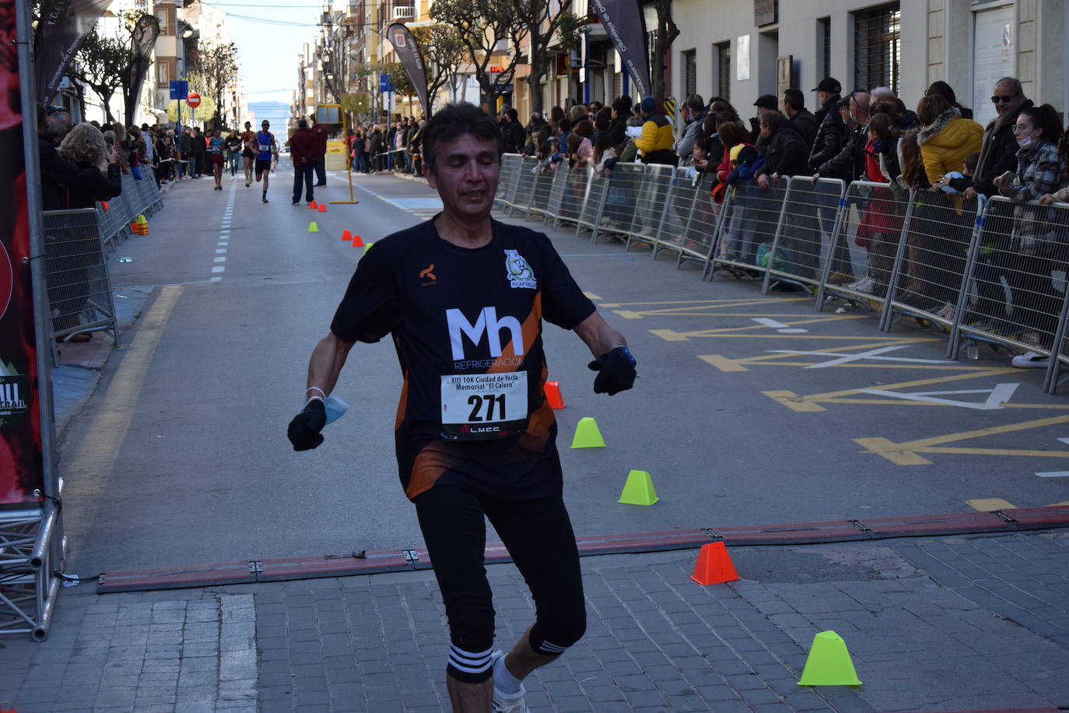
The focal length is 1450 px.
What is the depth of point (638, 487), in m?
6.707
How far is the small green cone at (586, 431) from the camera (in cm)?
794.1
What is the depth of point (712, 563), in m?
5.488
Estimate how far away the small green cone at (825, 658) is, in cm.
442.6
